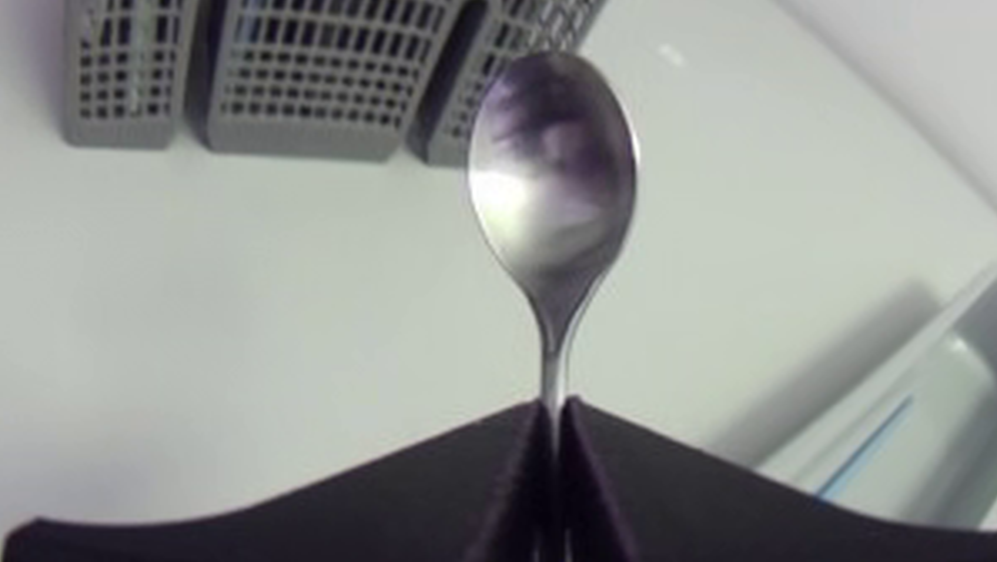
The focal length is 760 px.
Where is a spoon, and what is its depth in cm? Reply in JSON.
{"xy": [550, 162], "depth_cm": 11.6}
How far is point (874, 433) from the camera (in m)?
0.351
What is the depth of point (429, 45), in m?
0.293
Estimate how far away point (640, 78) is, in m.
0.495
